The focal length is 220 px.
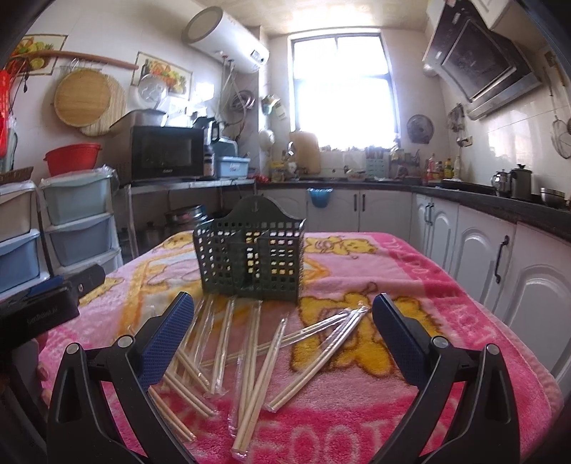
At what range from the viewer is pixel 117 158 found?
787mm

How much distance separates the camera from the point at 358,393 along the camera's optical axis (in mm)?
158

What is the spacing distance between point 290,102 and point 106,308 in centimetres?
242.3

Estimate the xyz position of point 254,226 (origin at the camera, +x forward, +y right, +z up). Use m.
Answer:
(0.392, -0.052, 0.015)

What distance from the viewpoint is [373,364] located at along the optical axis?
0.193 metres

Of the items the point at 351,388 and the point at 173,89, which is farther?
the point at 173,89

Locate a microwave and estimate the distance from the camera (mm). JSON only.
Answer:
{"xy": [164, 152], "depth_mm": 866}

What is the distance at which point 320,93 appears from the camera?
2048 millimetres

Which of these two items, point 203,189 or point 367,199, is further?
point 203,189

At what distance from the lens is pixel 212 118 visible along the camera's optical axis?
1.239 metres

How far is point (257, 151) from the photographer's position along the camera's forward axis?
2017 mm

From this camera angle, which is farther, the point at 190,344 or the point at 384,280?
the point at 384,280

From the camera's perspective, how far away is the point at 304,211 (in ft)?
5.662

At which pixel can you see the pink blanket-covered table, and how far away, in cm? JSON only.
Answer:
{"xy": [446, 303], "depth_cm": 27.5}

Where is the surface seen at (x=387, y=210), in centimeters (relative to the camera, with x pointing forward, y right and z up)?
(149.8, 77.4, 18.3)

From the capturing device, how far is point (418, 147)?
171.8cm

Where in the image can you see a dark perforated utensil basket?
(250, 257)

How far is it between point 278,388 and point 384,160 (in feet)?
7.092

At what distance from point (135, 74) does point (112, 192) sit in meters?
0.899

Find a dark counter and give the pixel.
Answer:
(498, 205)

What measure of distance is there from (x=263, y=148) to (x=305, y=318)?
2.044m
